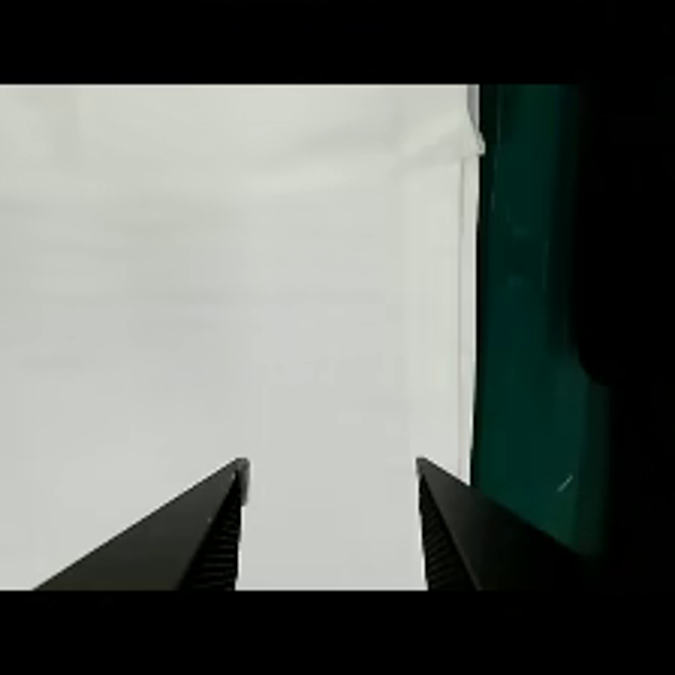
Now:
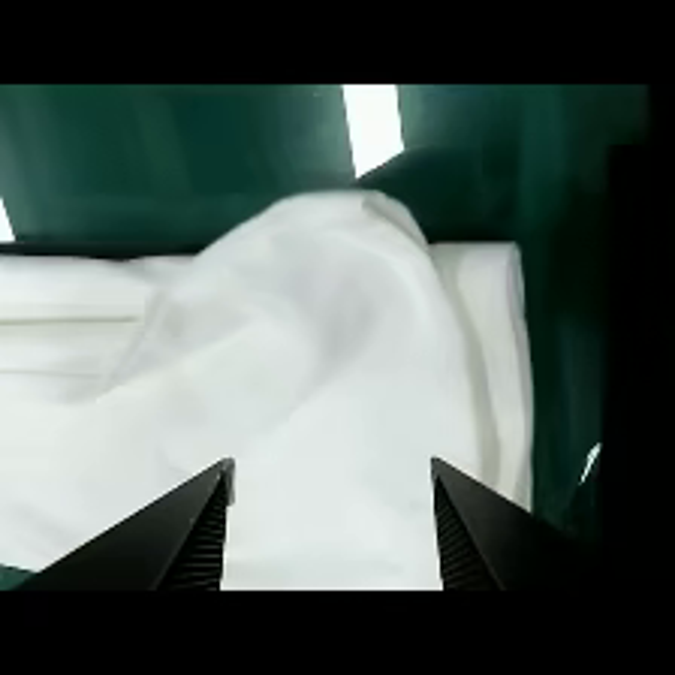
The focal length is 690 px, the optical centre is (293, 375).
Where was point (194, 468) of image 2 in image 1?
[174, 202]
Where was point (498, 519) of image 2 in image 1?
on the gripper
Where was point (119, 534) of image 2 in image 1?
on the gripper
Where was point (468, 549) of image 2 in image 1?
on the gripper
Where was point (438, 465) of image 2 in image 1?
on the gripper
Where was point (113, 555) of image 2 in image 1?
on the gripper
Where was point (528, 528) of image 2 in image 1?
on the gripper
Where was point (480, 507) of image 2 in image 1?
on the gripper
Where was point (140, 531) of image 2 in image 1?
on the gripper
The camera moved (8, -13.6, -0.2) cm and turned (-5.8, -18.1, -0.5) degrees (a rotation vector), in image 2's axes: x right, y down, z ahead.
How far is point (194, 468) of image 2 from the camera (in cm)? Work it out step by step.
Same point in image 1: (174, 202)
Lens distortion: small
With the camera's turn undone = (174, 202) rotated by (5.8, 18.1, 0.5) degrees = (396, 126)
Shift in y = 126 - 468 = -342 px
Pixels from centre = 126 - 375 = -249 px
Depth = (focal length * move down - pixels from centre * move ahead) / shift = (690 * (-13.6) - (-249) * (-0.2)) / (-342) = (-9384 - 49.8) / (-342) = -9433.8 / (-342) = 27.6 cm
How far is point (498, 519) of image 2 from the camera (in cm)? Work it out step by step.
Same point in image 1: it moves with the camera, so can't triangulate
Estimated depth ≈ 12.6 cm
